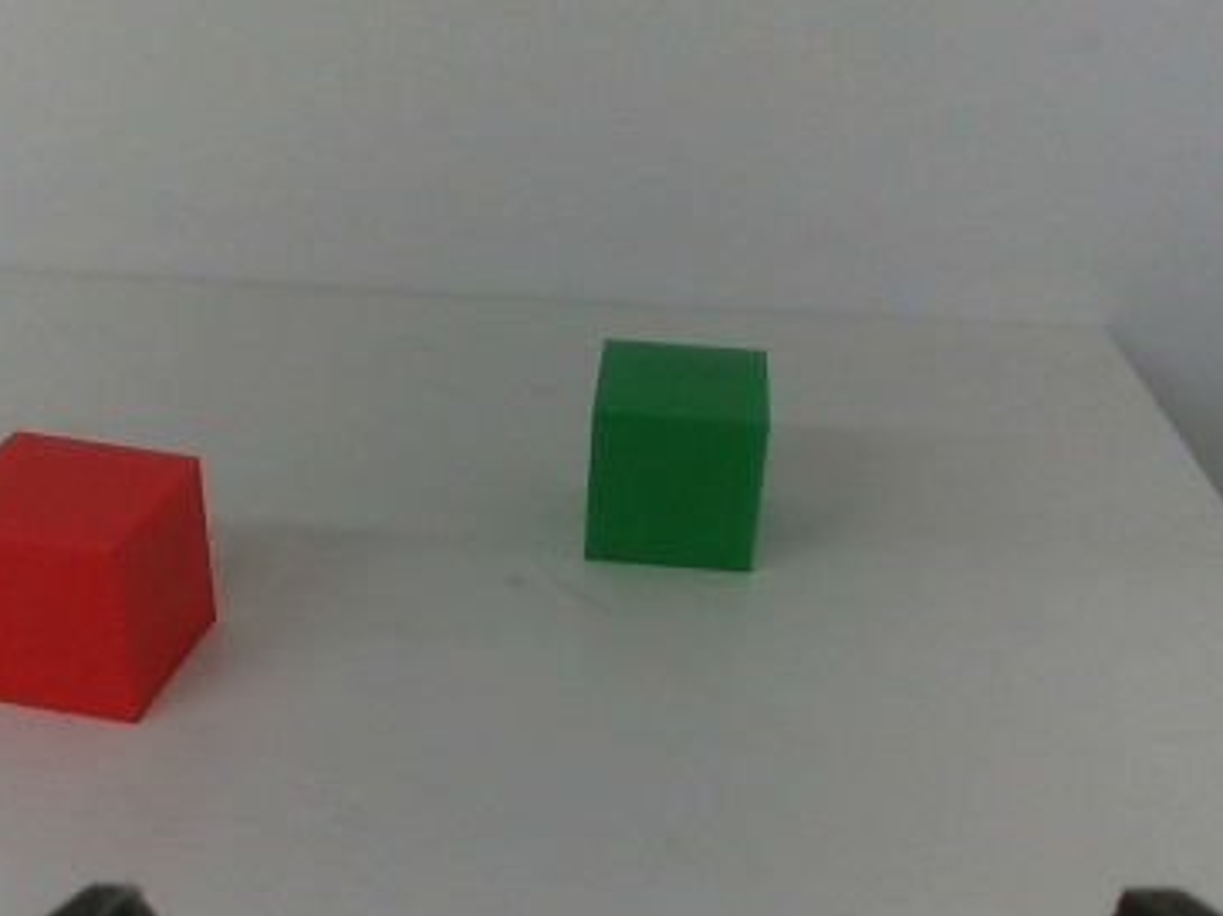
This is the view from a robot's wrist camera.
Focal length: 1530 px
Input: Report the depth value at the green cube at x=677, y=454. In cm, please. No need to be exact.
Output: 44 centimetres
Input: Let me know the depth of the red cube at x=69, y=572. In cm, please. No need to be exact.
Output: 37 centimetres
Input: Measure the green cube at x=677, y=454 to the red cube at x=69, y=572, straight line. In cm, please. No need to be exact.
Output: 17 centimetres
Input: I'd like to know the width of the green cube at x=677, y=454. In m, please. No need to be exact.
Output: 0.05 metres
